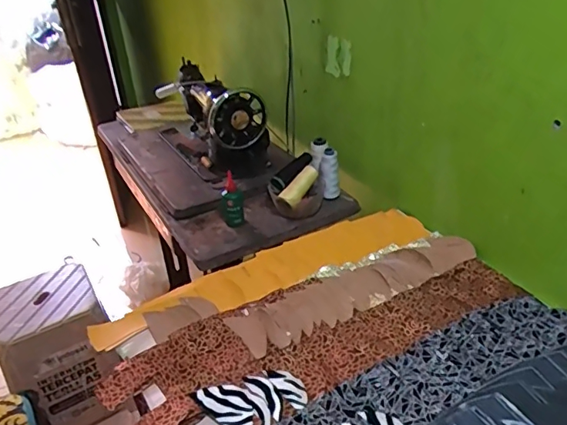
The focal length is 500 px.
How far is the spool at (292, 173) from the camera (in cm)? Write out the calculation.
Endpoints: (271, 189), (309, 153)
Actual span ≈ 11.5 cm
Span in pixels = √((309 − 271)² + (189 − 153)²) = 52 px
Distance = focal length × actual span ÷ span in pixels = 500 × 11.5 ÷ 52 = 110.6 cm
